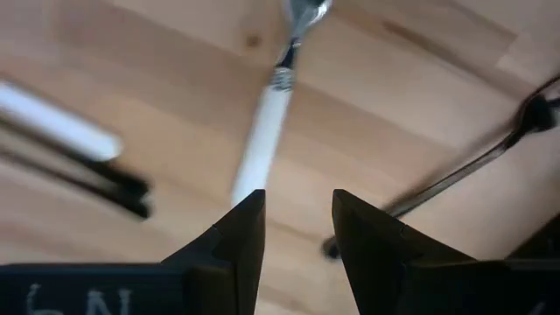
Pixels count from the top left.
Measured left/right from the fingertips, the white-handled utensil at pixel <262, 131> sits 20 millimetres to the left.
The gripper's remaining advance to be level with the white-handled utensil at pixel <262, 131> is 58 millimetres.
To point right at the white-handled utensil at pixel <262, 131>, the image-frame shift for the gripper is up.
